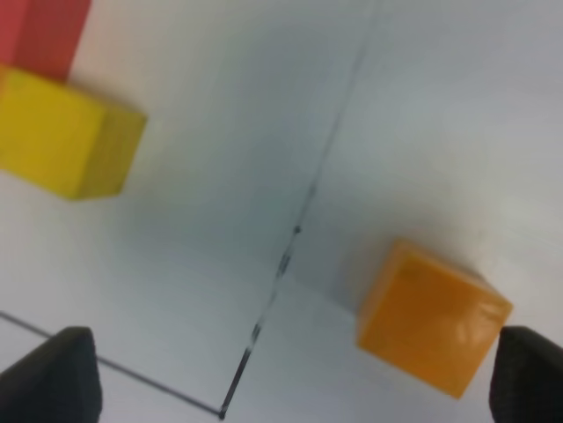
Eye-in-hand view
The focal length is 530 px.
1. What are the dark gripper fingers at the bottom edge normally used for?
They are used for gripping and picking up objects.
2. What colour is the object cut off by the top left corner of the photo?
It is red.
3. From the camera, how far is the spot at <66, 137>, in millimetres? No need to be exact.
216 millimetres
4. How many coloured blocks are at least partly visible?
There are three coloured blocks at least partly visible.
